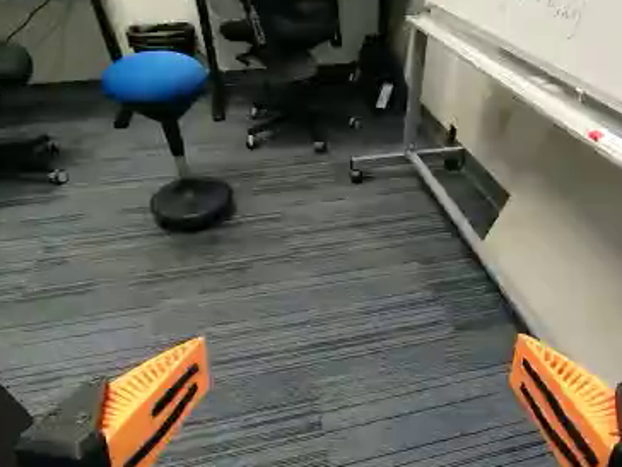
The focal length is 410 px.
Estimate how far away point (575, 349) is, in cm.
110.4
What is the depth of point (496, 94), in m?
1.639
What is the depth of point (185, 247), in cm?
154.9
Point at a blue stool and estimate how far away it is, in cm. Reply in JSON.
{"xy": [154, 84], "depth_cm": 125.0}
